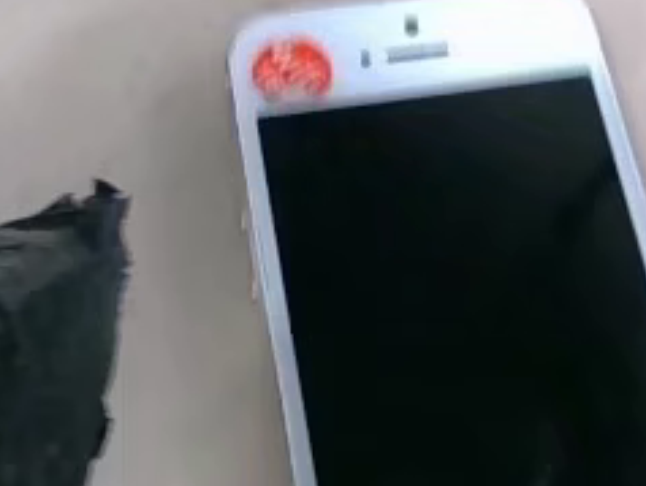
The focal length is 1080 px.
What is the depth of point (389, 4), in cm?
16.6
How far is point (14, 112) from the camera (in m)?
0.16
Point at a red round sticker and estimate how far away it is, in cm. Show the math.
Location: (291, 71)
Endpoints: (250, 70), (331, 64)
Apparent size = √((331 − 250)² + (70 − 64)²) = 81 px
Actual size ≈ 1.2 cm
Distance from the camera = focal length × actual size ÷ apparent size = 1080 × 1.2 ÷ 81 = 16.0 cm
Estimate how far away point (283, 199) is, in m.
0.15
